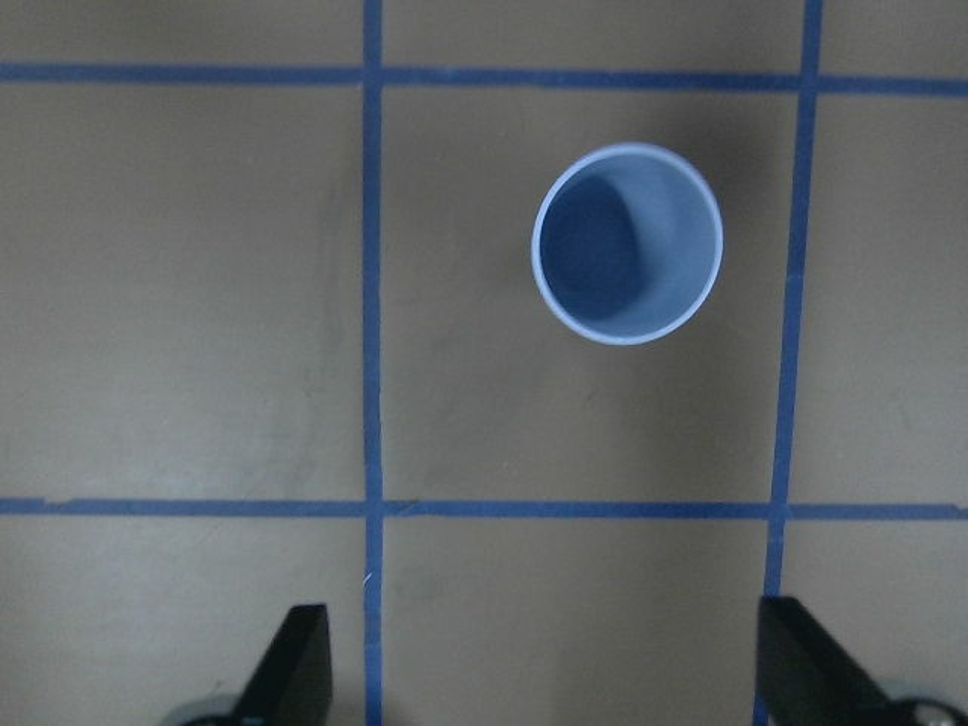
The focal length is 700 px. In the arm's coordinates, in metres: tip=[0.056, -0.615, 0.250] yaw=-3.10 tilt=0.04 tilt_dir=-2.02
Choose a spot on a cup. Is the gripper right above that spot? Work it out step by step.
Cup: at (626, 238)
Going straight down, the gripper lands at: (502, 429)
Error right in the picture ≈ 0.071 m
Error up in the picture ≈ 0.107 m
Picture right, in the arm's axes = (cos(yaw), sin(yaw)) = (cos(-3.10), sin(-3.10)) = (-0.999, -0.042)
Picture up, in the arm's axes = (-sin(yaw), cos(yaw)) = (0.042, -0.999)
Move = error right × picture right + error up × picture up = 0.071 × (-0.999, -0.042) + 0.107 × (0.042, -0.999) = (-0.066, -0.110) m
Target = tip + move = (0.056, -0.615) + (-0.066, -0.110) = (-0.010, -0.725) m
Length of the move = √((-0.066)² + (-0.110)²) = 0.128 m
Lined up (within 0.02 m)? 0.128 ≥ 0.02, so no
